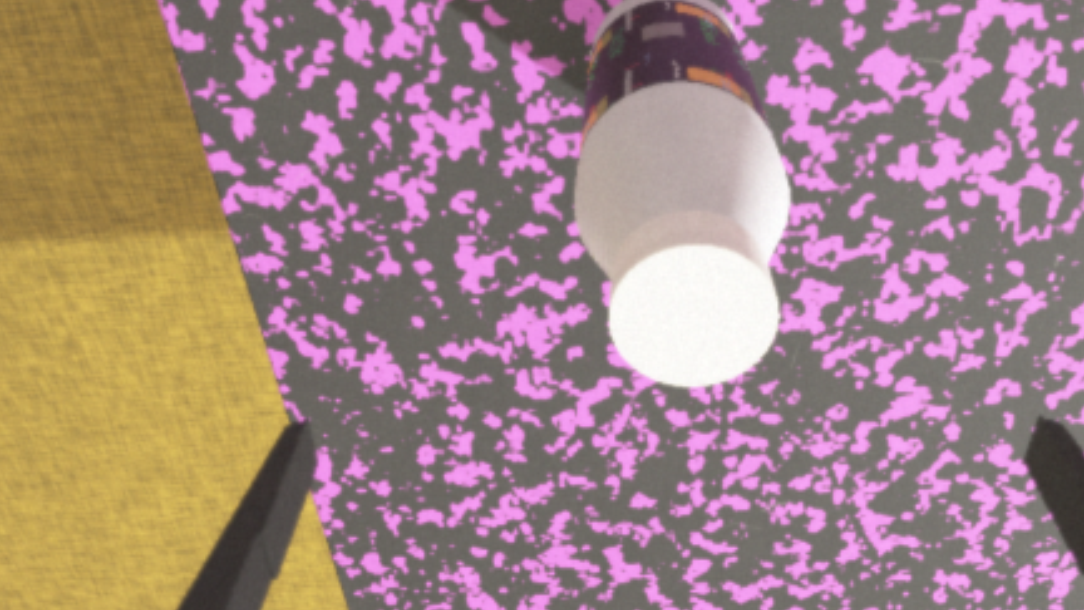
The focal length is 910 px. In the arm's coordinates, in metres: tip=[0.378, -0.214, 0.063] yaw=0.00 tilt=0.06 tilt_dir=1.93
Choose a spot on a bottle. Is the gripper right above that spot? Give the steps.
Bottle: pixel (681, 189)
Where the gripper would land: (666, 317)
Offset right in the picture ≈ 0.003 m
Offset up in the picture ≈ 0.015 m
Picture right, in the arm's axes = (cos(yaw), sin(yaw)) = (cos(0.00), sin(0.00)) = (1.000, 0.000)
Picture up, in the arm's axes = (-sin(yaw), cos(yaw)) = (0.000, 1.000)
Move = offset right × picture right + offset up × picture up = 0.003 × (1.000, 0.000) + 0.015 × (0.000, 1.000) = (0.003, 0.015) m
Goal = tip + move = (0.378, -0.214) + (0.003, 0.015) = (0.381, -0.199) m
Distance to move = √(0.003² + 0.015²) = 0.015 m
Lined up (within 0.02 m)? 0.015 < 0.02, so yes
